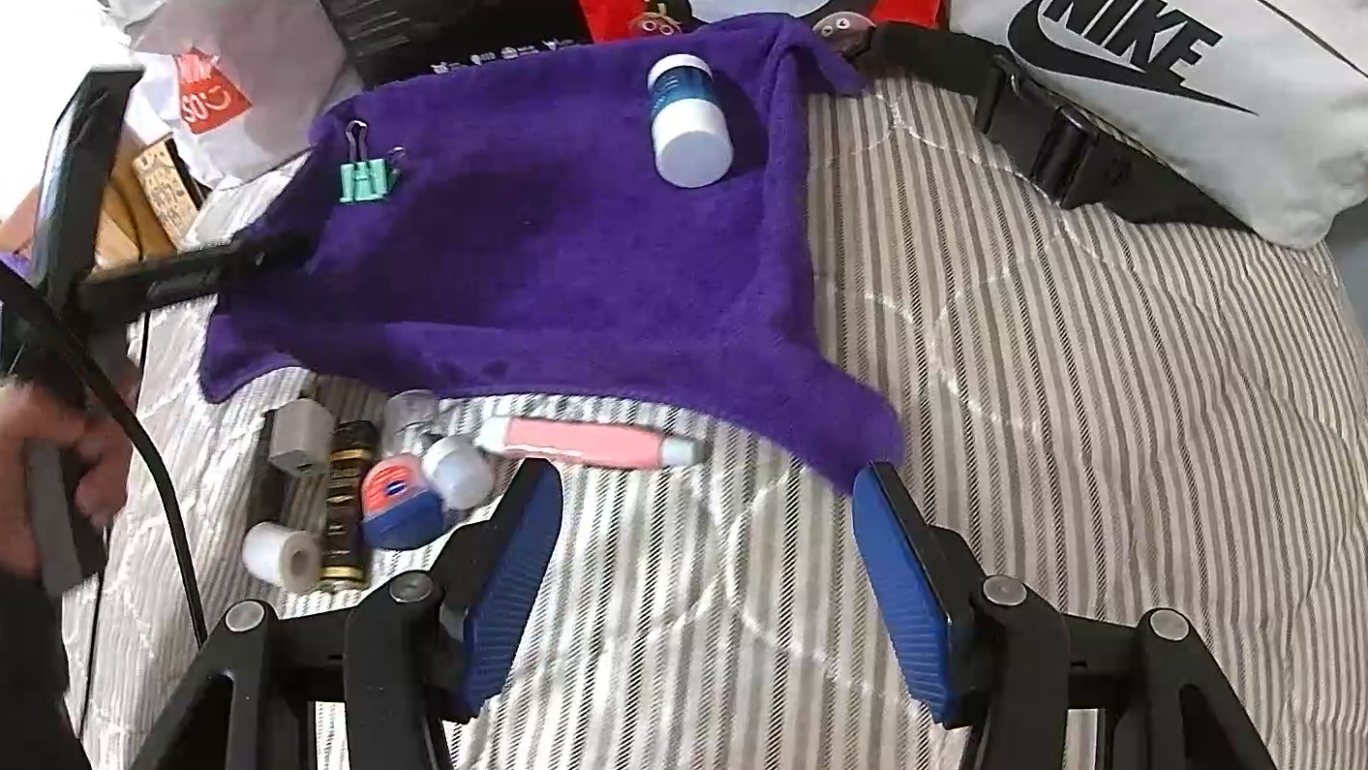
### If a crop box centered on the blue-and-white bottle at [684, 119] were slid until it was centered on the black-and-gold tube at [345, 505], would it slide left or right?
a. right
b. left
b. left

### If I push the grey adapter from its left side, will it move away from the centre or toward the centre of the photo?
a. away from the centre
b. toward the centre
b. toward the centre

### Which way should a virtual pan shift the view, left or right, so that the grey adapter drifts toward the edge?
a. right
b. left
a. right

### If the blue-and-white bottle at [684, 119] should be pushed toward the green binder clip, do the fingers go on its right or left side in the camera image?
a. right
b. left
a. right

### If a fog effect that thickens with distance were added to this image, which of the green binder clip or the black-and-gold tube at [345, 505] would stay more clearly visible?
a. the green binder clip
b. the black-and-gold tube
b. the black-and-gold tube

